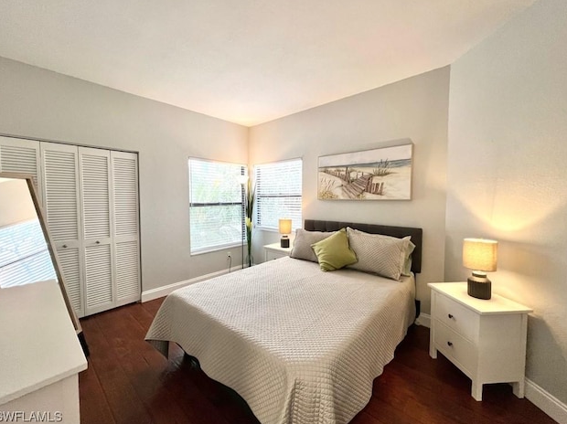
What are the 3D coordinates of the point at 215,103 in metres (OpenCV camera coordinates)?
(-0.90, -1.44, 3.15)

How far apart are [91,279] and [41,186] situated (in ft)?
3.56

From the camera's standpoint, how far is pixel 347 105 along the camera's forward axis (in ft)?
9.84

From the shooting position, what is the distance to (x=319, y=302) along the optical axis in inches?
69.6

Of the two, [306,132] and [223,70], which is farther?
[306,132]

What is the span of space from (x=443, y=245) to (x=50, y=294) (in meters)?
3.01

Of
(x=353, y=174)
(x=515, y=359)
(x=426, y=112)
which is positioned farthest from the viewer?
(x=353, y=174)

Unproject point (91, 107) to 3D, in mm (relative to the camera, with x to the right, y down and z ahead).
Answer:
(-2063, -1130, 2568)

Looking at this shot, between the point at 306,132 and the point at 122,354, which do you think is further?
the point at 306,132

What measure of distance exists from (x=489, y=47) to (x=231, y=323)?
278 centimetres

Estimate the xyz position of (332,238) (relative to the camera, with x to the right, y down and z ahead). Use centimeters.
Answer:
(54, 30, 265)

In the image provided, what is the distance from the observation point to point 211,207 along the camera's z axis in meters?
3.80

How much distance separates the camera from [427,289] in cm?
250

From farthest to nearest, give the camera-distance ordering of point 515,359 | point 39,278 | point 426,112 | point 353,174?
1. point 353,174
2. point 426,112
3. point 39,278
4. point 515,359

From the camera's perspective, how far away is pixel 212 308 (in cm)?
166

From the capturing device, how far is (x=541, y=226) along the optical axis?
5.08ft

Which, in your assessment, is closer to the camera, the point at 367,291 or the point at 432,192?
the point at 367,291

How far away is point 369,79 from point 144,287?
3.64 m

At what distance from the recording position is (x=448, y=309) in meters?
1.83

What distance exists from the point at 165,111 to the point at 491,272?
12.7 feet

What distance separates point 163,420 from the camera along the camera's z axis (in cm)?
146

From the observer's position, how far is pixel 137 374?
1.84m

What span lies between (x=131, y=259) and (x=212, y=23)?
273cm
